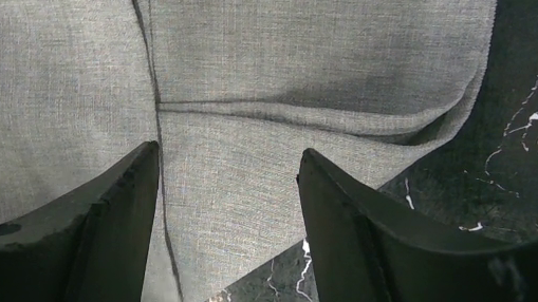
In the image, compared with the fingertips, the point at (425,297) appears lower.
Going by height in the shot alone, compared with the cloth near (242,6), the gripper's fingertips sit lower.
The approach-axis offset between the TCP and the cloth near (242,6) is 3.1in.
